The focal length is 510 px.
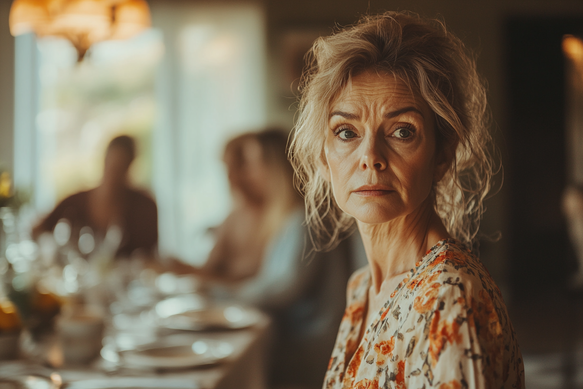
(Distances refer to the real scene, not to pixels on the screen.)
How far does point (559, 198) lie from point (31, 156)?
394cm

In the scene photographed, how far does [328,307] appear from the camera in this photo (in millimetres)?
2531

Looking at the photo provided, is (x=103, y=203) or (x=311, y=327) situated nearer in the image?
(x=311, y=327)

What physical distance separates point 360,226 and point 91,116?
3.52 m

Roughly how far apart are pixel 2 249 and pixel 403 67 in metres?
1.57

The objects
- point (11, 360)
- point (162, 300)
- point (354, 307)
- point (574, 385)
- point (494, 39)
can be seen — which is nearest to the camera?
point (354, 307)

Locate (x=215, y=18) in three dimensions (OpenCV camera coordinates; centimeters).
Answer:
(-56, -131, 375)

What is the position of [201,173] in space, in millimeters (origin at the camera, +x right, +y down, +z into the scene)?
(-662, -152, 3744)

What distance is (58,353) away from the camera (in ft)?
4.79

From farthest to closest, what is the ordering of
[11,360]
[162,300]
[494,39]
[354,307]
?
1. [494,39]
2. [162,300]
3. [11,360]
4. [354,307]

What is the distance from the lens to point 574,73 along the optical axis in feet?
11.7

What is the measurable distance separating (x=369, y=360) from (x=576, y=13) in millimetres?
3938

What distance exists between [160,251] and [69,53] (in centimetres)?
166

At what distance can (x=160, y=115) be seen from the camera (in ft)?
12.3

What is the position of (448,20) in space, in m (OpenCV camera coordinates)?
(1.10, -1.22, 3.55)

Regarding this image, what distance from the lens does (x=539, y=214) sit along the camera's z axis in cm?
368

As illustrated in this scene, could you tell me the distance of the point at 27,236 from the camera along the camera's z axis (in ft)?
11.1

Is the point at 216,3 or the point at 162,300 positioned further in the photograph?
the point at 216,3

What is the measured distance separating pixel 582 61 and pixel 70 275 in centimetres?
355

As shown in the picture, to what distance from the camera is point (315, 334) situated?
257cm

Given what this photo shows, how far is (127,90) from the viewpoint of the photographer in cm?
377

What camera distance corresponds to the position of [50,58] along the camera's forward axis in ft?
12.5
